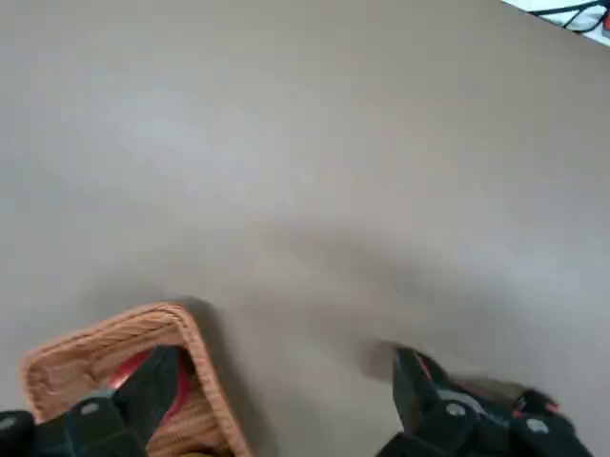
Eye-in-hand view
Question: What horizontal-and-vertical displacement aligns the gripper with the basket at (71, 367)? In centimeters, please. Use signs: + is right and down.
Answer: [-26, 13]

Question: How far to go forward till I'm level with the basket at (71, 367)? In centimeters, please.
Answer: 24

